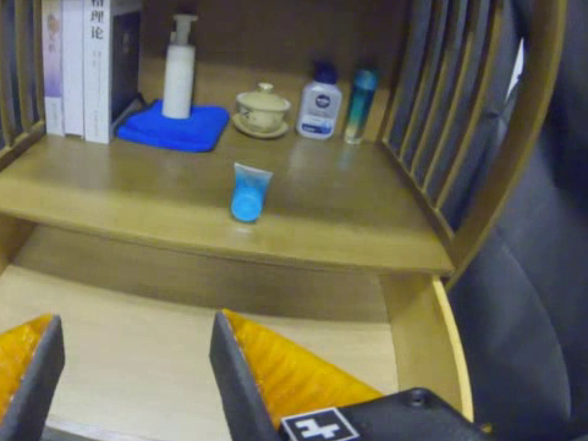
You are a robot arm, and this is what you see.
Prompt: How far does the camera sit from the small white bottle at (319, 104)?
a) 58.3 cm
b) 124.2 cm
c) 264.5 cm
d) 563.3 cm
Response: a)

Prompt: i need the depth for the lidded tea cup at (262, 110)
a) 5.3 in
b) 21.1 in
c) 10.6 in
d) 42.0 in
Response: b)

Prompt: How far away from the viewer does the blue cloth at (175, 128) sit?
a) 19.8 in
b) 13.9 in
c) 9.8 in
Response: a)

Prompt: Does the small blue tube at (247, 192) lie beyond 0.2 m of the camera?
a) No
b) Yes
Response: b)

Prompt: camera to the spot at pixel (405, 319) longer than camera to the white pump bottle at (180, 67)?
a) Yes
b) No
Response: b)

